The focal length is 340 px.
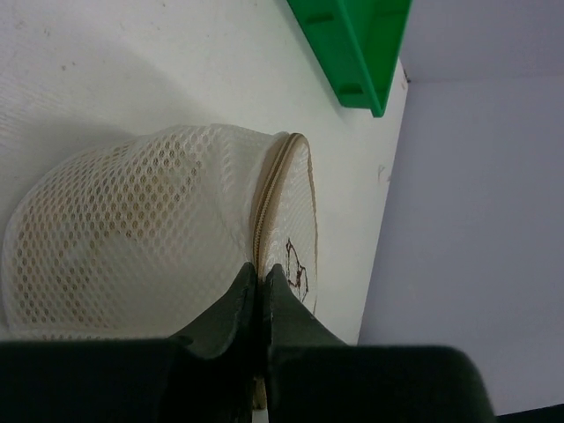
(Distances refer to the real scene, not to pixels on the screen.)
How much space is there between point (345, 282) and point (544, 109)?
23.20 inches

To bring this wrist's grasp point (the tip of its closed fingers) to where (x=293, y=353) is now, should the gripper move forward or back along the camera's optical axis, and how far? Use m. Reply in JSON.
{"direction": "back", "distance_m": 0.114}

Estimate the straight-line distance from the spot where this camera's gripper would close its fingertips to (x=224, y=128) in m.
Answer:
0.07

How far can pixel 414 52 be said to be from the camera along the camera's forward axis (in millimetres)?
767

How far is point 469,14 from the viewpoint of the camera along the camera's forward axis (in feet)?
2.09

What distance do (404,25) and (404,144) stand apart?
0.36 m

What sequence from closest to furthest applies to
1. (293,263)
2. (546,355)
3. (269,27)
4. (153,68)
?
1. (293,263)
2. (153,68)
3. (269,27)
4. (546,355)

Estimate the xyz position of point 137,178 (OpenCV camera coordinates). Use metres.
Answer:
(-0.067, -0.016, 0.152)

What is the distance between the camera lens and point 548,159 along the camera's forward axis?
28.45 inches

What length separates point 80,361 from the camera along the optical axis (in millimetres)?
32

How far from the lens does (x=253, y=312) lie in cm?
9.7

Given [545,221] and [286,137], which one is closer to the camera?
[286,137]

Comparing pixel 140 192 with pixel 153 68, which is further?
pixel 153 68

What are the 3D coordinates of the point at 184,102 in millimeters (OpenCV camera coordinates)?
(-81, -87, 268)

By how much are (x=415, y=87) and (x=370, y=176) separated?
1.197 ft

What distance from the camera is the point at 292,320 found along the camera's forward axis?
0.09 metres

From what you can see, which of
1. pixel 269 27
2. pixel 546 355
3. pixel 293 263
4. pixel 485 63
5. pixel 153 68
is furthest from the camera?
pixel 485 63

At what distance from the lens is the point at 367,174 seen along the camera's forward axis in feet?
2.20

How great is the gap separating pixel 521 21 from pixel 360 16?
0.33m

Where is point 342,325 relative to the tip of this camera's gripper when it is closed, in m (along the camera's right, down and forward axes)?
(0.114, 0.191, 0.517)

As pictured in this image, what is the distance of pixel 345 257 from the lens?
628 mm

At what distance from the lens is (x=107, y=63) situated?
212mm

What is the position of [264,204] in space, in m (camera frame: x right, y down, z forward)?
(-0.009, -0.004, 0.135)

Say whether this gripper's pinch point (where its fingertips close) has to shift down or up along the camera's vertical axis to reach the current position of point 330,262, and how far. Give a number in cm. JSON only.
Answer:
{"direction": "down", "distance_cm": 5.5}

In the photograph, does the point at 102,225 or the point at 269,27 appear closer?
the point at 102,225

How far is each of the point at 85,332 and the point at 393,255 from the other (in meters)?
0.75

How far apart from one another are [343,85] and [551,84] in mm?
592
